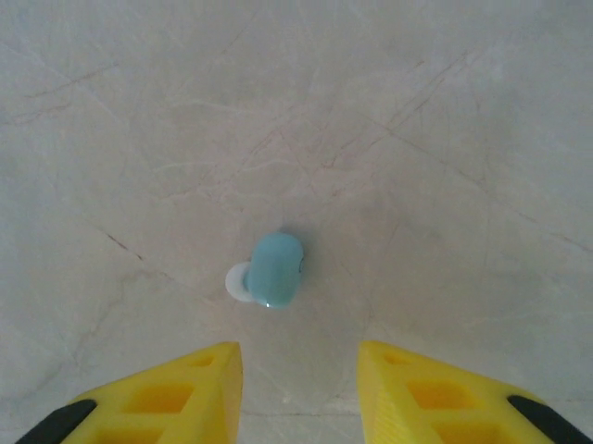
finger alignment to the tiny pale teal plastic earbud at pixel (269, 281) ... 0.8 cm to the left and 1.3 cm up
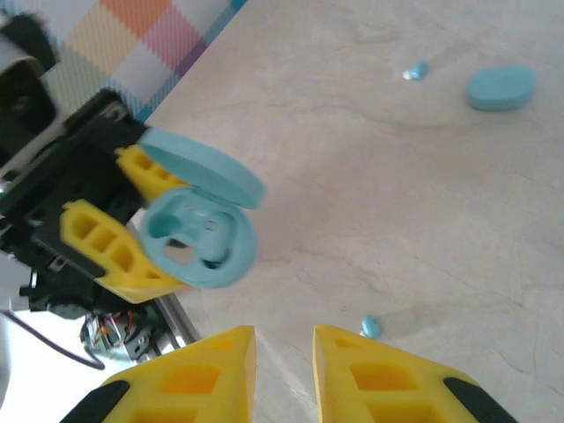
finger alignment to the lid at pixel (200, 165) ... 3.2 cm to the left and 3.0 cm up
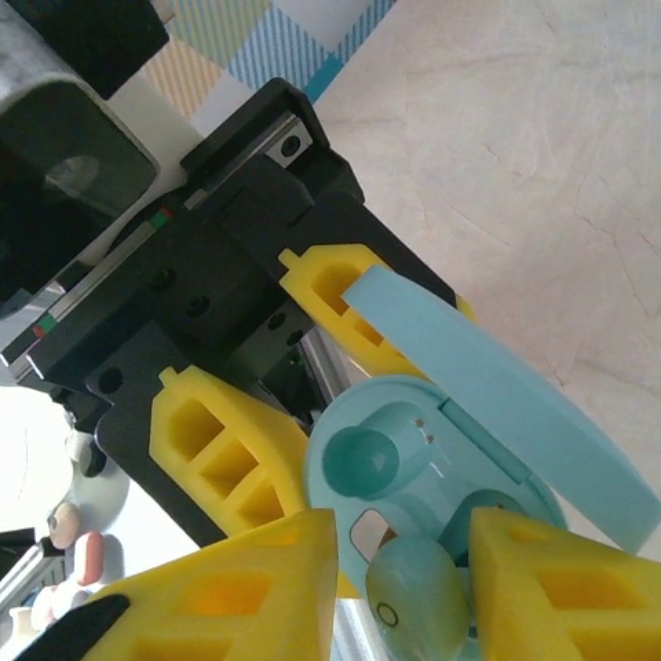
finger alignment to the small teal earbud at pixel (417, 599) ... 0.2 cm to the right and 0.4 cm down
